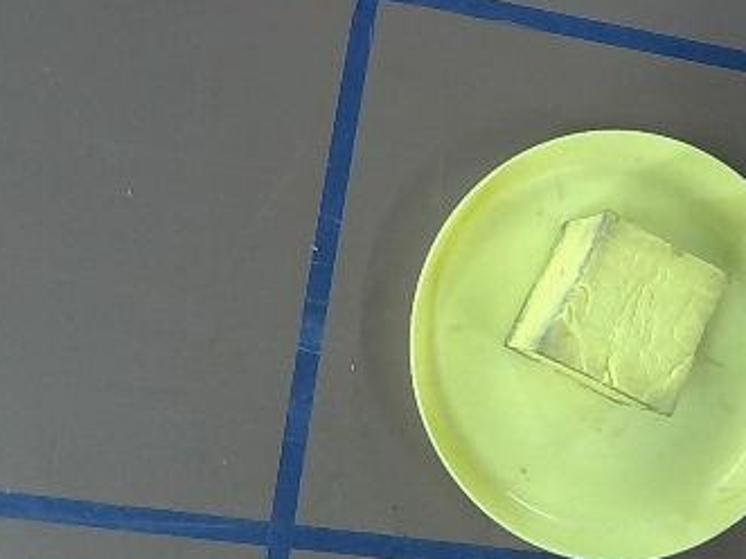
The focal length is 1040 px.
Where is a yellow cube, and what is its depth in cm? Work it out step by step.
Position in the image: (620, 314)
Endpoints: (543, 272), (700, 341)
Span in the image = √((700 − 543)² + (341 − 272)²) = 171 px
Actual span ≈ 7.1 cm
Depth = focal length × actual span ÷ span in the image = 1040 × 7.1 ÷ 171 = 43.2 cm
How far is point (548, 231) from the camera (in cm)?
45.8
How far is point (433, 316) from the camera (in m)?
0.44
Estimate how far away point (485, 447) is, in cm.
44.4
